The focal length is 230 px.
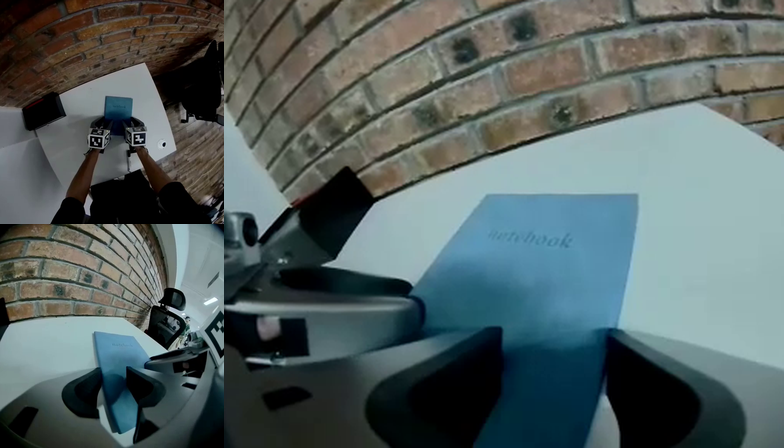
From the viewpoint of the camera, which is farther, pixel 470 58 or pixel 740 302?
pixel 470 58

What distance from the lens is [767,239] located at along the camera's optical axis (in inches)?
3.30

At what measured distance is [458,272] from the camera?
0.152m

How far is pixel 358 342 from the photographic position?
108 millimetres

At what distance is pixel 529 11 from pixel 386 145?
0.911 feet

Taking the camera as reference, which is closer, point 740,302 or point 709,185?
point 740,302

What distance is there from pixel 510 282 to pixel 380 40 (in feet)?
1.134

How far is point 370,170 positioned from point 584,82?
362mm

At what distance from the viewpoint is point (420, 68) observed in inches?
10.83

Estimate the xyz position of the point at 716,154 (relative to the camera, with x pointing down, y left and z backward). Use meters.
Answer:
(-0.066, -0.192, -0.152)

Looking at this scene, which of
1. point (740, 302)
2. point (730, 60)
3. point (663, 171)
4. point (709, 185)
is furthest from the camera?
point (730, 60)

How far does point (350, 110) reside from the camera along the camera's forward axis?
1.043 ft

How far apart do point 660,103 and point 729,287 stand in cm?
28.8

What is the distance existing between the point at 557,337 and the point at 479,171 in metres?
0.252

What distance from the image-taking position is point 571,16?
8.37 inches

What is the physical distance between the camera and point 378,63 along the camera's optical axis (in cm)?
27.4

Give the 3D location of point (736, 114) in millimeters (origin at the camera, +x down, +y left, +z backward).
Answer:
(-180, -360, -232)

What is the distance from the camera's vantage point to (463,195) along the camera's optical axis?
28.3 cm

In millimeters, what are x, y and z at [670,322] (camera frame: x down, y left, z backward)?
(50, -79, -89)

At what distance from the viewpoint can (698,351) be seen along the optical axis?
50mm

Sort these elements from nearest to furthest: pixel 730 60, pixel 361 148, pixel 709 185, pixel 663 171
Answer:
pixel 709 185, pixel 663 171, pixel 730 60, pixel 361 148

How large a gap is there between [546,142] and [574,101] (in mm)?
68

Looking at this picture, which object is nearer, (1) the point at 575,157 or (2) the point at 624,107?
(1) the point at 575,157
